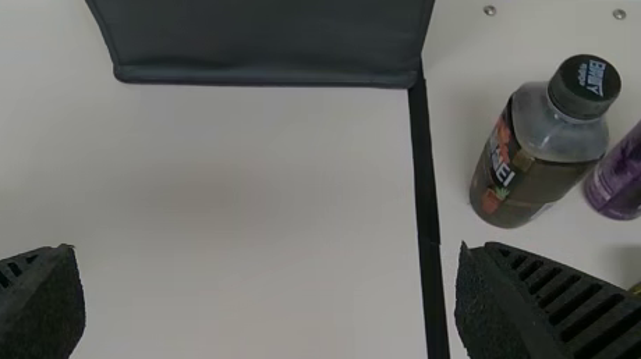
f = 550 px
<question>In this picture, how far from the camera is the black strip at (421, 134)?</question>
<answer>524 millimetres from the camera.</answer>
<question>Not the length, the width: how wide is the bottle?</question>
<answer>It's about 72 millimetres across.</answer>
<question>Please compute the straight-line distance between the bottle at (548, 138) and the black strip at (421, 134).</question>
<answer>That's roughly 166 millimetres.</answer>
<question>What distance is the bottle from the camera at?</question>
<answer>I'd estimate 369 millimetres.</answer>
